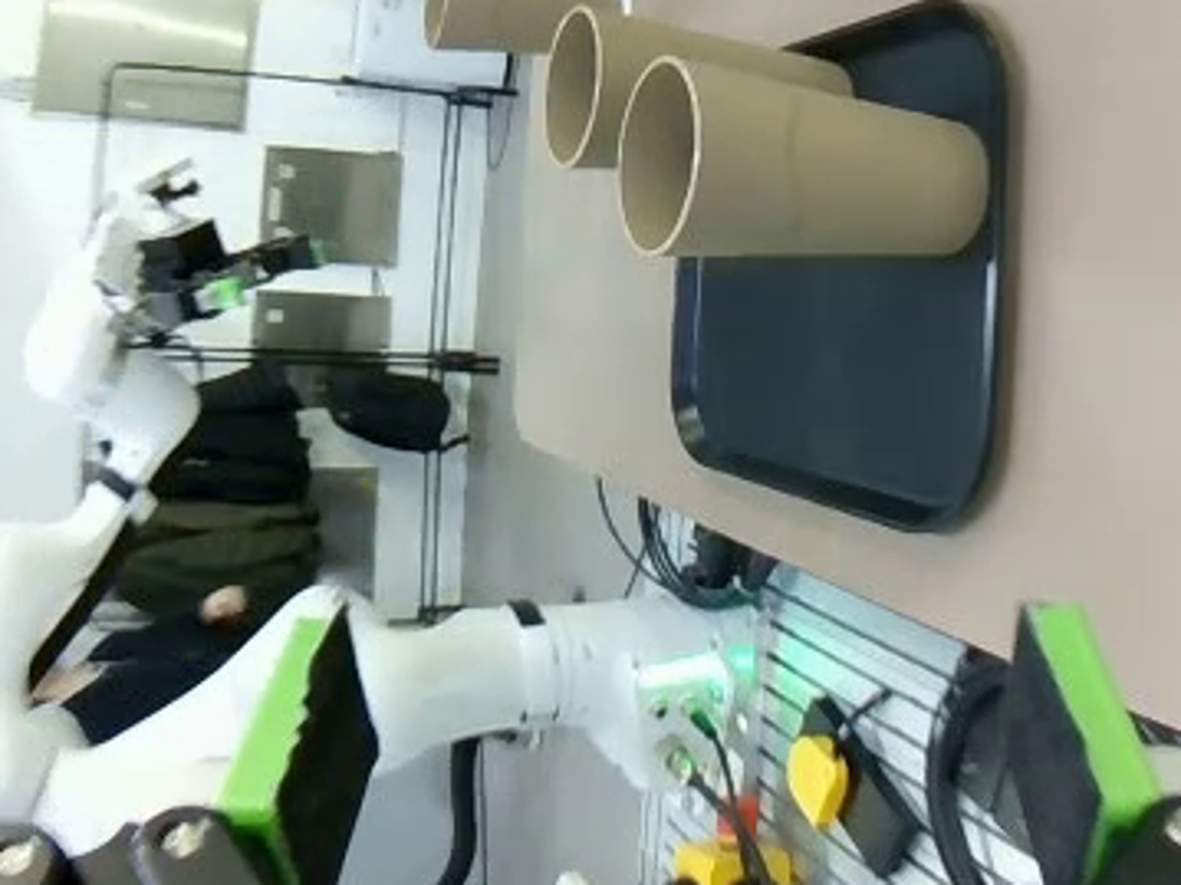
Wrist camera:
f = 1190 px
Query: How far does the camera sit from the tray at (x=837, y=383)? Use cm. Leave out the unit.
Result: 65.7
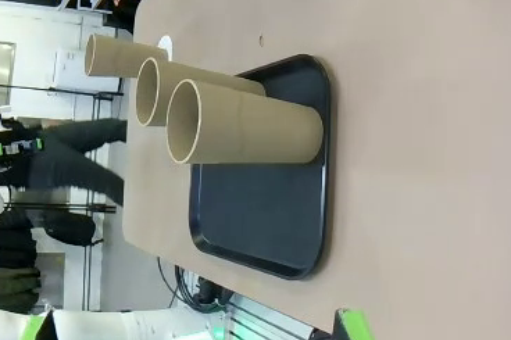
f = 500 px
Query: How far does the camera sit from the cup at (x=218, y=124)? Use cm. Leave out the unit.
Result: 47.8
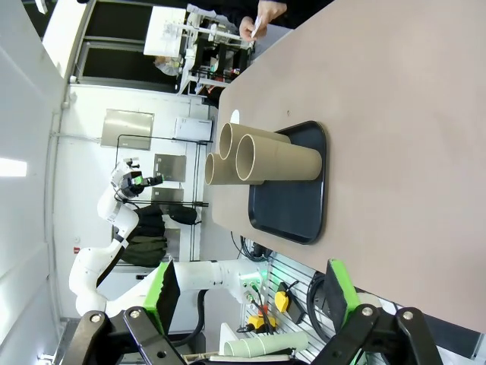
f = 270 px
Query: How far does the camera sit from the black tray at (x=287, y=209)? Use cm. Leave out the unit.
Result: 65.4
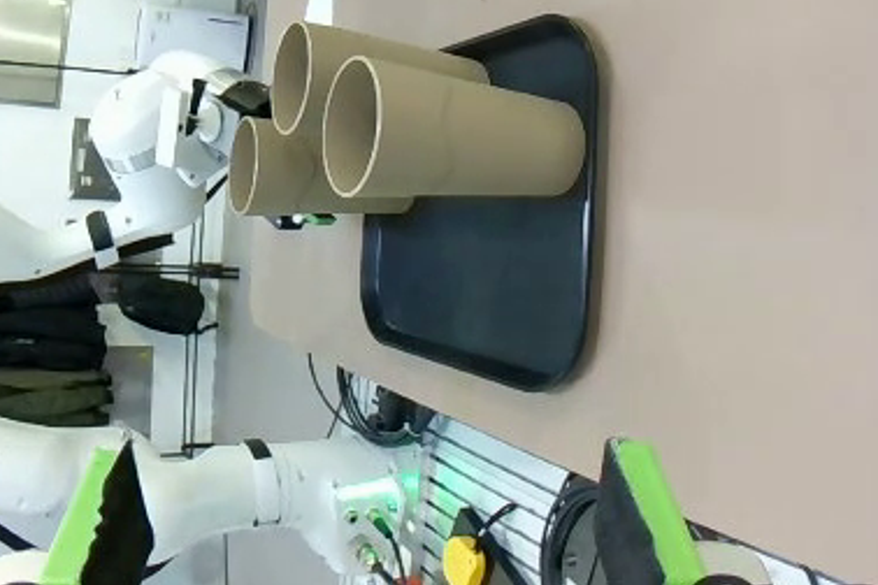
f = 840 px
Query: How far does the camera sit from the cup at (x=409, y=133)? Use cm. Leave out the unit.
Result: 47.9
